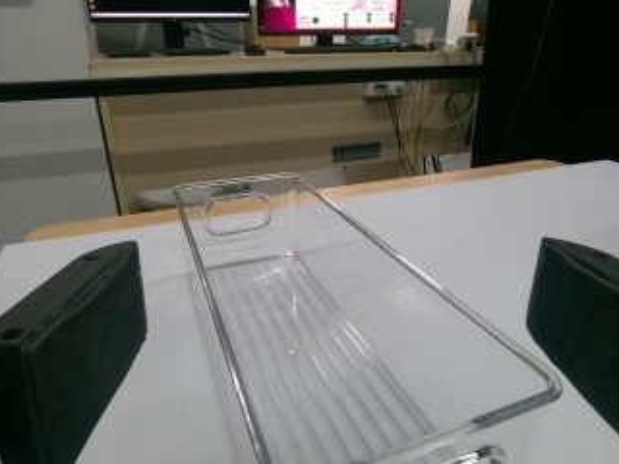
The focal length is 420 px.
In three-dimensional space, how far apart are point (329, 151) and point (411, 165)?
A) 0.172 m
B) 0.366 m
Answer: B) 0.366 m
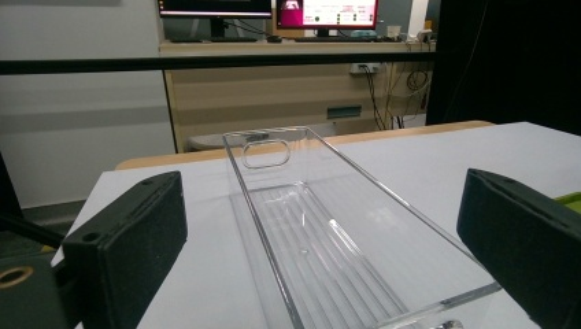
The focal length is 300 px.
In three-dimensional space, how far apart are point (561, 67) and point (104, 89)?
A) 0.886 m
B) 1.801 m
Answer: B) 1.801 m
